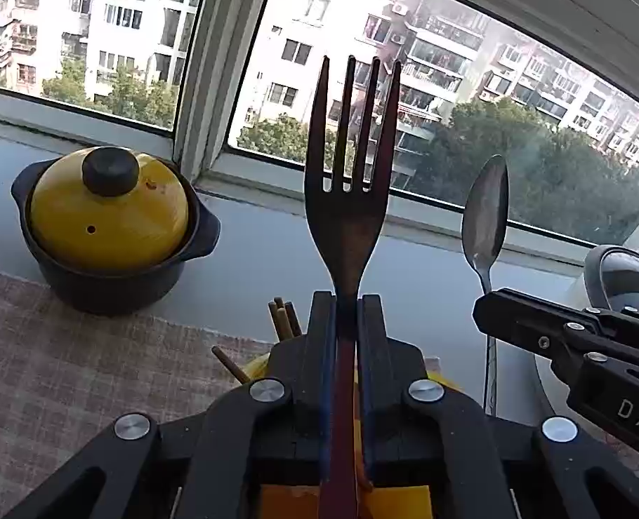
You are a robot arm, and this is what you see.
Input: Which one is closer to the lens, the metal spoon at <486, 207> or the dark fork at <347, 200>, in this image?
a. the metal spoon
b. the dark fork
Output: b
Input: Which one is closer to the lens, the spot at pixel <270, 297> or the yellow lid at <109, 231>, in this image?
a. the spot at pixel <270, 297>
b. the yellow lid at <109, 231>
Output: b
Input: Which one is closer to the lens, the spot at pixel <272, 265> or the spot at pixel <124, 370>, in this image?
a. the spot at pixel <124, 370>
b. the spot at pixel <272, 265>
Output: a
Input: Which one is closer to the lens, the spot at pixel <43, 427> or the spot at pixel <373, 386>, in this image?
a. the spot at pixel <373, 386>
b. the spot at pixel <43, 427>
Output: a
Input: Could you estimate how far the spot at pixel <552, 98> is from the camera?
a. 43.3 inches
b. 29.0 inches
c. 19.4 inches
d. 64.7 inches
Output: c
